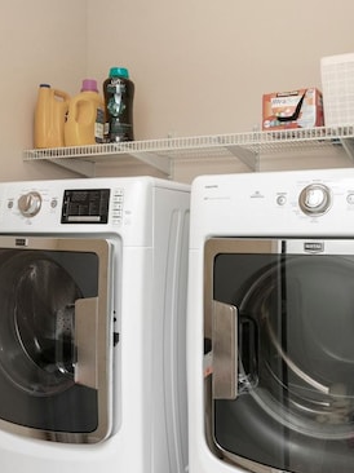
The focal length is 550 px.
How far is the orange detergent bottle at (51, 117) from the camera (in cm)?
223.8
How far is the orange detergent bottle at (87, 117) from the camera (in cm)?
226.6
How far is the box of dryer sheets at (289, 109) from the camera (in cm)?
185.5
